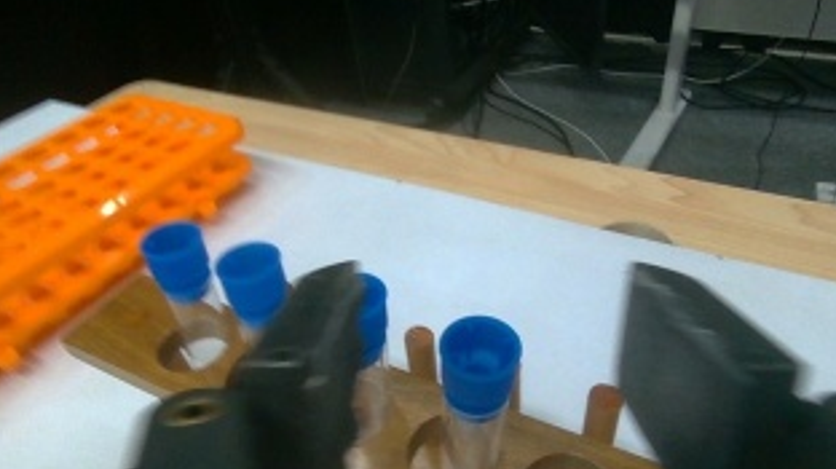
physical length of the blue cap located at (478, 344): 2.1 cm
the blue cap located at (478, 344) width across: 1.4 cm
